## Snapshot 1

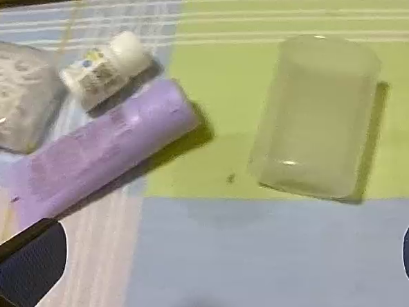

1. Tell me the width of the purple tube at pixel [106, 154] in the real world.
0.038 meters
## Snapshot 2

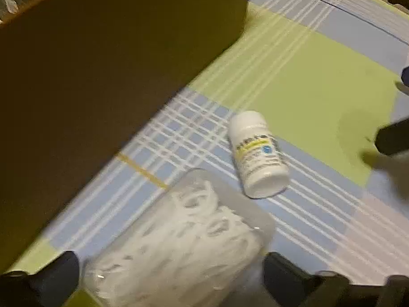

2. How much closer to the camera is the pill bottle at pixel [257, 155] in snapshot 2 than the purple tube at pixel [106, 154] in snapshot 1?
0.083 meters
